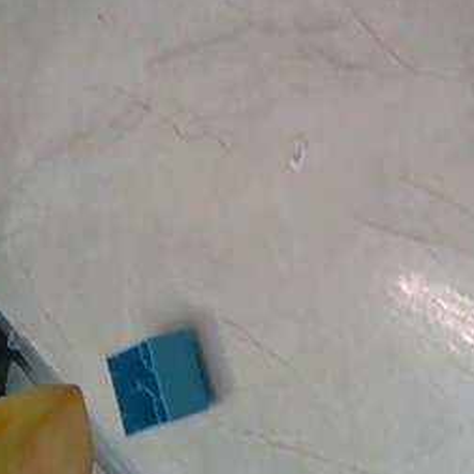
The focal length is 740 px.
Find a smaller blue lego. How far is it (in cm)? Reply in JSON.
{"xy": [160, 386], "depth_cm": 27.3}
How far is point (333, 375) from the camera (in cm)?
24.5
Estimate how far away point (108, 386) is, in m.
0.34
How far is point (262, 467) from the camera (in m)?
0.27
